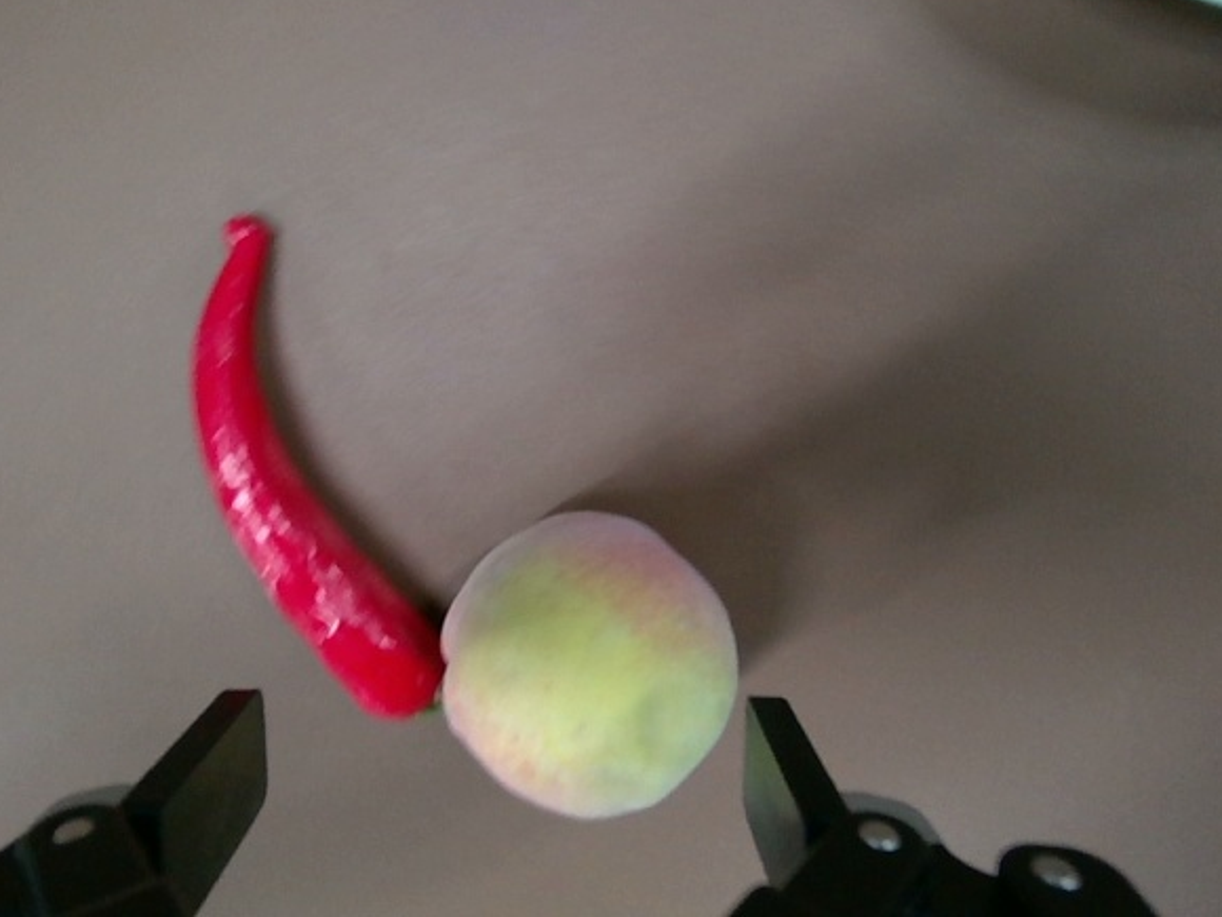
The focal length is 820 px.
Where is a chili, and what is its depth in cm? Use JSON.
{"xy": [329, 589], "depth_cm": 24.2}
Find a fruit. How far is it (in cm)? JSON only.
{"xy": [590, 684], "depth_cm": 18.3}
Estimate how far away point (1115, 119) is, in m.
0.206
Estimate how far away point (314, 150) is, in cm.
24.1
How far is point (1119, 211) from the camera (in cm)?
21.1
